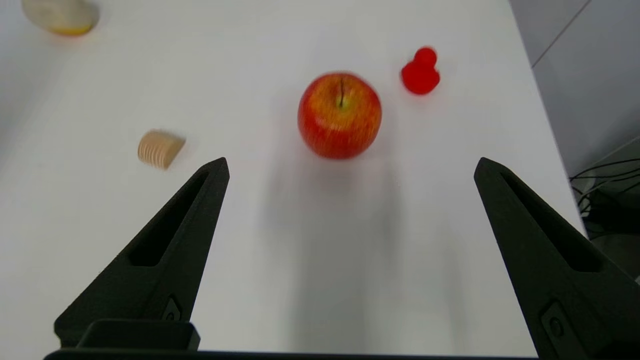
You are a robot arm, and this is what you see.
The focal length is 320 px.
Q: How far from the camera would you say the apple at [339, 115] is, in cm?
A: 28.3 centimeters
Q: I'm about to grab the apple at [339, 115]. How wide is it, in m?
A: 0.077 meters
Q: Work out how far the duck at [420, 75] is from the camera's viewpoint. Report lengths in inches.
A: 14.6 inches
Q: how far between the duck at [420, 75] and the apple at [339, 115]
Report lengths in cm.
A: 14.5 centimeters
